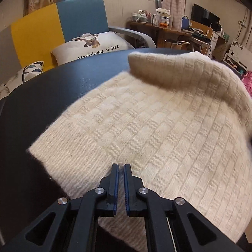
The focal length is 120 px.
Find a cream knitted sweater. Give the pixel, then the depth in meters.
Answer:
(162, 135), 0.152 meters

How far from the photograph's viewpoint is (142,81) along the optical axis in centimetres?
23.0

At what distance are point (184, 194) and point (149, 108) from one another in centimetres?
13.3

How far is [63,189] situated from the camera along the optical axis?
118 millimetres

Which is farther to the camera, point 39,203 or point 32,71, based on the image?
point 32,71

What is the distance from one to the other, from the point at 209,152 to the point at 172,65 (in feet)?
0.56

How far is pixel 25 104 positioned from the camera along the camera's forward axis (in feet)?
0.65

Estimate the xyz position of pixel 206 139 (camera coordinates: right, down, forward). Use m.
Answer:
(0.118, 0.018, 0.144)

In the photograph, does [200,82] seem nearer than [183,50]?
Yes

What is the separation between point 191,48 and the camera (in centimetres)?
120.8

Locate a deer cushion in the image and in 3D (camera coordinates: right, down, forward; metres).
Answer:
(92,46), at (-0.202, -0.507, 0.610)

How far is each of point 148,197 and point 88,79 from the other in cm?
24.2

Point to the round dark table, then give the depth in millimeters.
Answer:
(26, 116), 177 millimeters

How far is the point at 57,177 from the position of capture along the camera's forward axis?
0.13 metres

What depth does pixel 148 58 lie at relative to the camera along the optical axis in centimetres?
21.3

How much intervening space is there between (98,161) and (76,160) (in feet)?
0.10

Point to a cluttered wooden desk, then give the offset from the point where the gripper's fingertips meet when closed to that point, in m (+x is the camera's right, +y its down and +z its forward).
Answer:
(161, 35), offset (0.344, -0.898, 0.720)

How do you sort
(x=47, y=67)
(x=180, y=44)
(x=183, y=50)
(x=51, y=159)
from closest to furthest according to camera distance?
(x=51, y=159)
(x=183, y=50)
(x=47, y=67)
(x=180, y=44)

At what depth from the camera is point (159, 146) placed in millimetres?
142

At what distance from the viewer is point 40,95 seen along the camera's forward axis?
21.1 centimetres

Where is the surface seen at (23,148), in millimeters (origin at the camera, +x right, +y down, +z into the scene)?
(-167, 33, 137)
